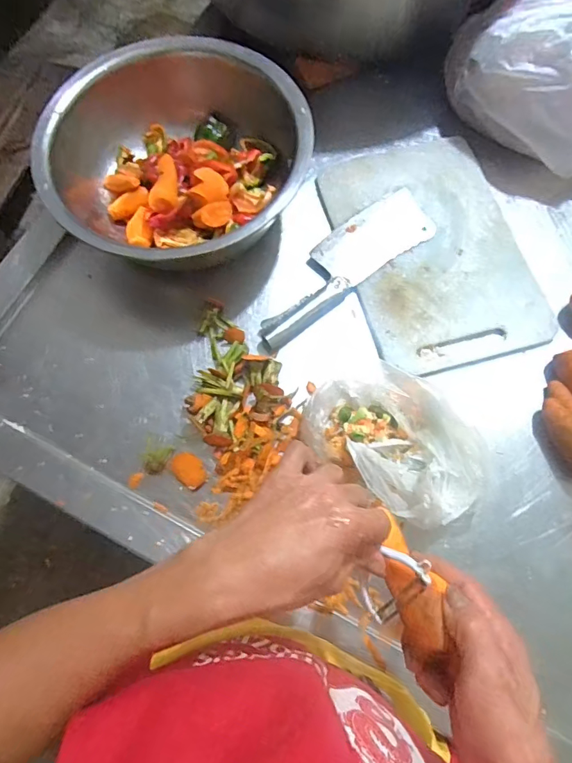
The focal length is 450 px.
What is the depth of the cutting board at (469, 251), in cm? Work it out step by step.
Edge pixels: (393, 146), (477, 363)
Real size: about 32.3 cm
Size in the image = sqrt((477 - 393)^2 + (363 - 146)^2) = 233 px
Depth = focal length * real size / size in the image = 450 * 32.3 / 233 = 62.4 cm
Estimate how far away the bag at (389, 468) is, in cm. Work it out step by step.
Edge pixels: (324, 382), (475, 503)
Real size: about 22.6 cm
Size in the image = sqrt((475 - 324)^2 + (503 - 382)^2) = 193 px
Depth = focal length * real size / size in the image = 450 * 22.6 / 193 = 52.7 cm
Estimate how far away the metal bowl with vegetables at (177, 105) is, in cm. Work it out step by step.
Edge pixels: (30, 152), (313, 152)
Real size: about 38.2 cm
Size in the image = 313 - 30 = 283 px
Depth = focal length * real size / size in the image = 450 * 38.2 / 283 = 60.7 cm
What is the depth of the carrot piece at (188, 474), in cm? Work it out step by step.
Edge pixels: (174, 455), (203, 484)
Real size: about 4.9 cm
Size in the image = sqrt((203 - 174)^2 + (484 - 455)^2) = 41 px
Depth = focal length * real size / size in the image = 450 * 4.9 / 41 = 53.8 cm
